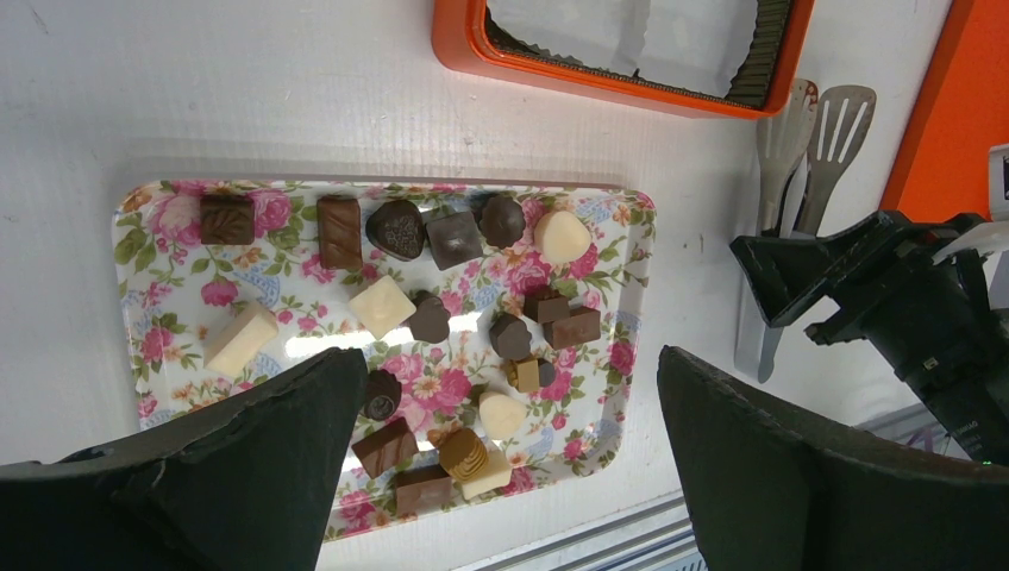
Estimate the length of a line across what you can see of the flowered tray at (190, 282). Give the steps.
Real span: about 29.7 cm
Edge pixels: (129, 341), (635, 350)
Span in pixels = sqrt((635 - 129)^2 + (350 - 341)^2) = 506 px
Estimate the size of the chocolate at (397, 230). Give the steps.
Real span: about 3.0 cm
Edge pixels: (365, 230), (422, 230)
Span in pixels = 422 - 365 = 57 px
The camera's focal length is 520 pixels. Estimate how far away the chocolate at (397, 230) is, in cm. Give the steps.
Depth = focal length * real span / span in pixels = 520 * 3.0 / 57 = 27.4 cm
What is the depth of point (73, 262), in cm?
22.7
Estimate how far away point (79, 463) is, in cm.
6.7
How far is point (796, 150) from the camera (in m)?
0.384
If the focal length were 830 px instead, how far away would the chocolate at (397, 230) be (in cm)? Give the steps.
Depth = focal length * real span / span in pixels = 830 * 3.0 / 57 = 43.7 cm
